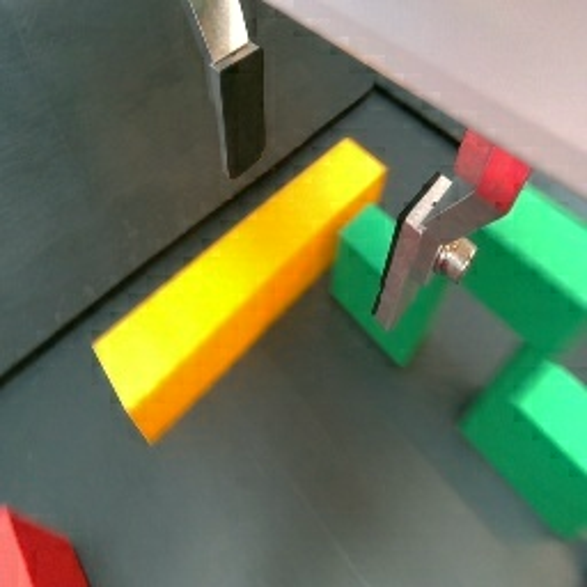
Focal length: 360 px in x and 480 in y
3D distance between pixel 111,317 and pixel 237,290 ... 95 millimetres
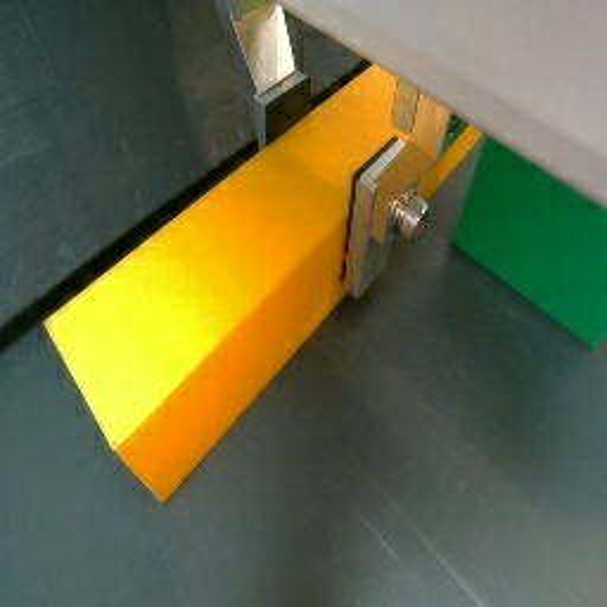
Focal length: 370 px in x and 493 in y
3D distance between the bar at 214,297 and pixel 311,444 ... 49 millimetres
